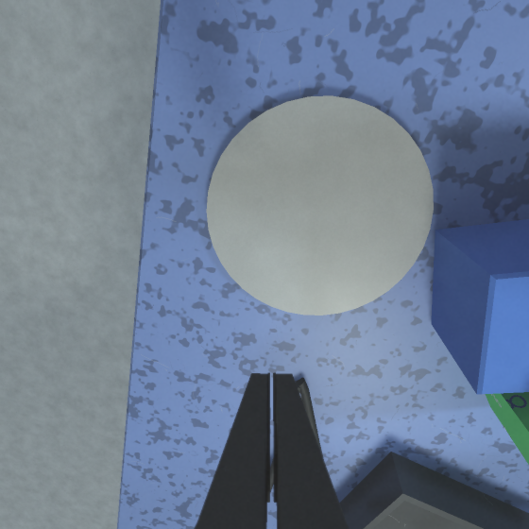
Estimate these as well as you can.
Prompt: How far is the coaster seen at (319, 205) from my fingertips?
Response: Measured from the fingertips, the coaster is 8.9 cm away.

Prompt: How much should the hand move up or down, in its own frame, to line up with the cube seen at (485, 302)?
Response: Aligning the fingers with the cube seen at (485, 302), as seen in the wrist camera, takes a vertical move of 1.3 cm up.

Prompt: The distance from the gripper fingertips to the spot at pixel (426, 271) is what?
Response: From the end effector fingertips to the spot at pixel (426, 271) it is 11.0 cm.

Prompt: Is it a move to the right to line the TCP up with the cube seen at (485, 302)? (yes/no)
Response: Yes

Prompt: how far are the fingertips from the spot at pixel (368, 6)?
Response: The separation between the fingertips and the spot at pixel (368, 6) measures 14.1 cm.

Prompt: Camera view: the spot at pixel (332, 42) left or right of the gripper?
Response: With the gripper as reference, the spot at pixel (332, 42) sits to the right.

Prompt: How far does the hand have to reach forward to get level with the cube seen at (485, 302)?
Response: Along the tool axis, the cube seen at (485, 302) sits beyond the tool tip by 3.1 cm.

